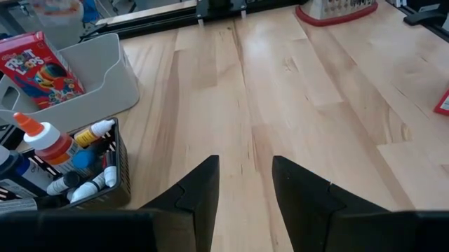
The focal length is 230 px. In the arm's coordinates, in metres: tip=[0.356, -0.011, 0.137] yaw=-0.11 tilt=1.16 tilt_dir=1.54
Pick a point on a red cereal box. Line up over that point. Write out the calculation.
Red cereal box: at (38, 69)
Spot straight below the gripper: below the picture
Gap right in the picture ≈ -0.322 m
Gap up in the picture ≈ 0.256 m
Picture right, in the arm's axes = (cos(yaw), sin(yaw)) = (cos(-0.11), sin(-0.11)) = (0.994, -0.110)
Picture up, in the arm's axes = (-sin(yaw), cos(yaw)) = (0.110, 0.994)
Move = gap right × picture right + gap up × picture up = -0.322 × (0.994, -0.110) + 0.256 × (0.110, 0.994) = (-0.292, 0.290) m
Target = tip + move = (0.356, -0.011) + (-0.292, 0.290) = (0.064, 0.279) m
Length of the move = √((-0.292)² + 0.290²) = 0.412 m
Lined up already (within 0.02 m)? 0.412 ≥ 0.02, so no
